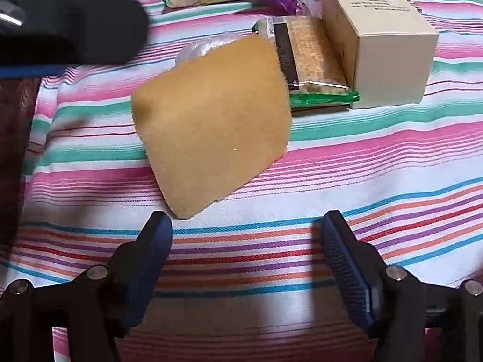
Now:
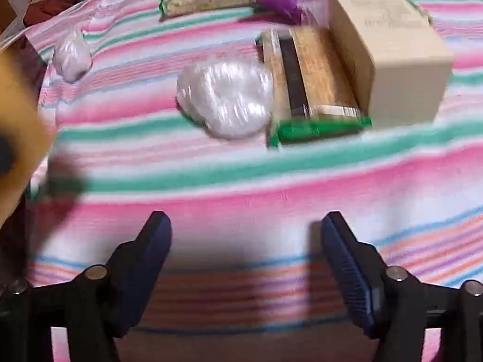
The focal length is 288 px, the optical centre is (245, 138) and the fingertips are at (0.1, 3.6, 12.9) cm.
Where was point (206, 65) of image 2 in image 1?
[203, 42]
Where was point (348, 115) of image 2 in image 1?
[335, 87]
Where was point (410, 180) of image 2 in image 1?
[398, 151]
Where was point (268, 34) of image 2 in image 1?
[263, 21]
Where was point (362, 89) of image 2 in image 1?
[349, 65]
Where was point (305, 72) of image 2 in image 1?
[297, 54]
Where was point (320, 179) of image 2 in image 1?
[308, 149]
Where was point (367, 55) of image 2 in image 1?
[353, 31]
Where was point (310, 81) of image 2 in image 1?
[301, 61]
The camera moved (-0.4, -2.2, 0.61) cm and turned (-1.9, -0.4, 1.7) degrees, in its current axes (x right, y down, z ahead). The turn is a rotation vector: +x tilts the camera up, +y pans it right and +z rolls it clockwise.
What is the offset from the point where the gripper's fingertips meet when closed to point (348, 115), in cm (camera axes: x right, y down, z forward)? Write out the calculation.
In image 1: (335, 87)
Lens distortion: small
Corrected for the turn = (335, 87) rotated by (1.9, 0.4, -1.7) degrees = (336, 74)
Disparity in y = 74 - 115 = -41 px
Pixels from centre = 74 - 138 = -64 px
Depth = (focal length * move down - pixels from centre * move ahead) / disparity = (288 * (-2.2) - (-64) * 0.61) / (-41) = (-633.6 - (-39.04)) / (-41) = -594.56 / (-41) = 14.5 cm
Right of the camera ~ 5.4 cm
Down from the camera ~ -1.2 cm
Offset = (right, down, depth) - fingertips = (5.4, -1.2, 14.5) - (0.1, 3.6, 12.9) = (5.3, -4.8, 1.6) cm
If I closed now, would that point be between the fingertips? no
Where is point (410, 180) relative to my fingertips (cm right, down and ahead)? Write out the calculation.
In image 1: (398, 151)
Lens distortion: too large to triangulate
Depth by eye ~ 13.3 cm
Right of the camera ~ 8.8 cm
Down from the camera ~ 2.2 cm
Offset = (right, down, depth) - fingertips = (8.8, 2.2, 13.3) - (0.1, 3.6, 12.9) = (8.7, -1.4, 0.4) cm
If I closed now, would that point be between the fingertips? no
